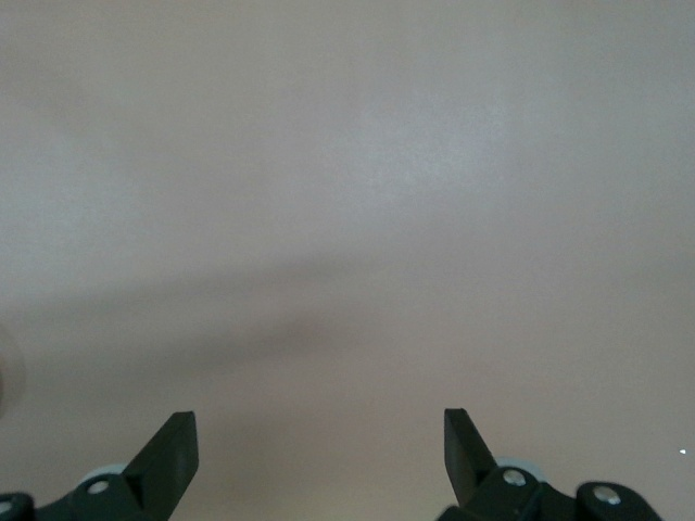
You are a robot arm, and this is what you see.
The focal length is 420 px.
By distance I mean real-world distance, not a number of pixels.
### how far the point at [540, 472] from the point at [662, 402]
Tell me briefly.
Roughly 20.9 cm.

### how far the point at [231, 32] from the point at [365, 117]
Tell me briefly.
Roughly 21.0 cm.

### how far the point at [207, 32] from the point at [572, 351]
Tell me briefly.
Roughly 67.7 cm.

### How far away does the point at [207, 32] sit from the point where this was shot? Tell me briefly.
Somewhere near 55.4 cm.

